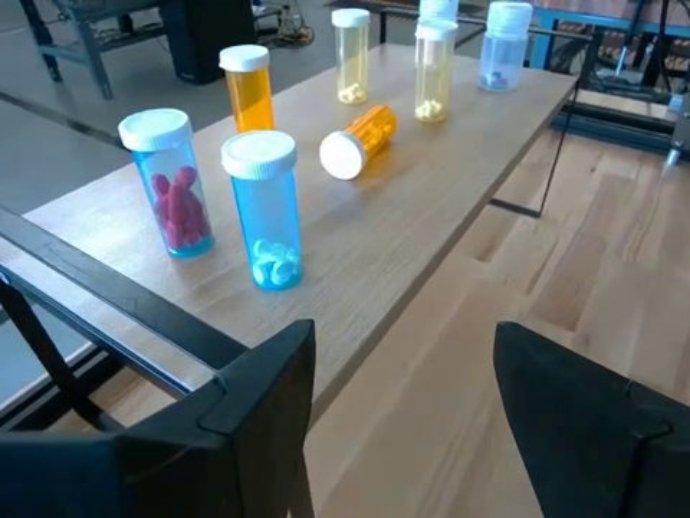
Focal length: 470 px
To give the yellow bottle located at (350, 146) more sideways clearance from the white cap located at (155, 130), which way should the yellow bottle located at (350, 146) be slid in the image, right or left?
Right
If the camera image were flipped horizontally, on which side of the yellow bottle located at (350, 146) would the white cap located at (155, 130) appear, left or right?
Right
